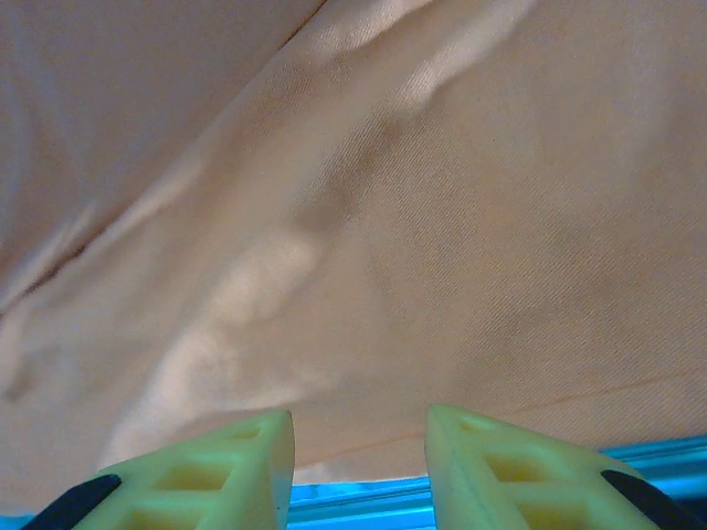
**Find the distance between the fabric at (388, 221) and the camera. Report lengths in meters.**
approx. 0.211 m

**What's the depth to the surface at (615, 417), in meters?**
approx. 0.180 m

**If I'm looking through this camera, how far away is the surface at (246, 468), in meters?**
approx. 0.066 m

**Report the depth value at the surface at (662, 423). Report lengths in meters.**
approx. 0.172 m

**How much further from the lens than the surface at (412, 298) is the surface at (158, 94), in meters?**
approx. 0.054 m

